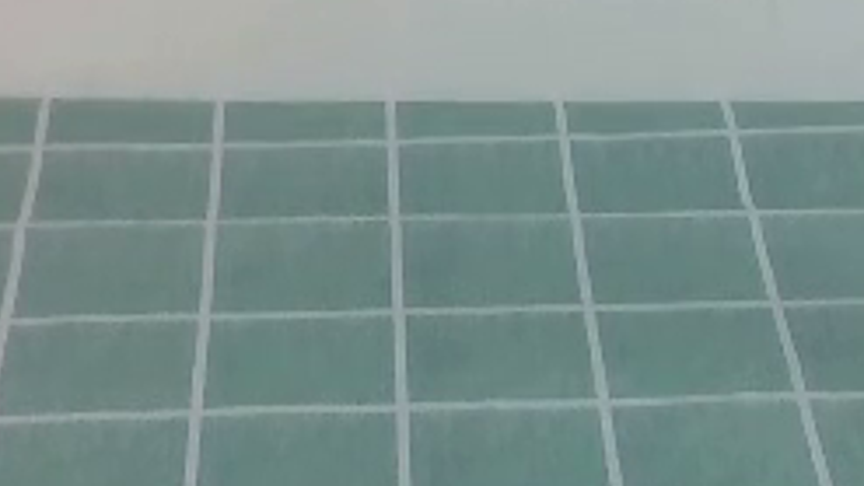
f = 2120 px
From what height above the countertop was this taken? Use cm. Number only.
30.1
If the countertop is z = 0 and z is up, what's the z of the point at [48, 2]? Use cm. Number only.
2.7
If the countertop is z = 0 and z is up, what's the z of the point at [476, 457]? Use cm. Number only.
0.0
